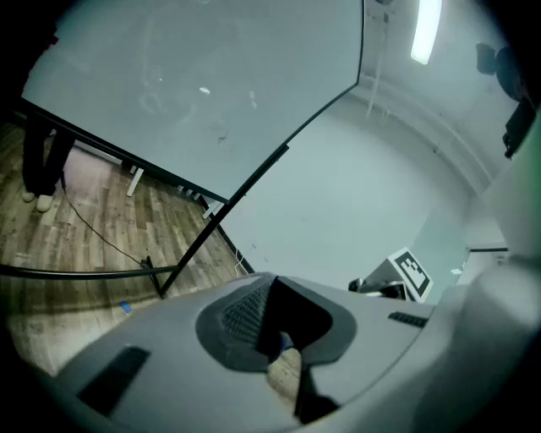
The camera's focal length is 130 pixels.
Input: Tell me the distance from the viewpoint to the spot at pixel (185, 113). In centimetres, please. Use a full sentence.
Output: In this image, the depth of the spot at pixel (185, 113) is roughly 15.0 cm.
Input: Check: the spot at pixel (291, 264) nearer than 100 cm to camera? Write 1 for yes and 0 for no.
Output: 0
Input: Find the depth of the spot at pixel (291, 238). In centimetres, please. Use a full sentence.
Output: The range from the camera to the spot at pixel (291, 238) is 136.2 cm.
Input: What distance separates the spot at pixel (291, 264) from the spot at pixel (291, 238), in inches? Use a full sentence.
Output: The distance separating the spot at pixel (291, 264) and the spot at pixel (291, 238) is roughly 11.3 in.
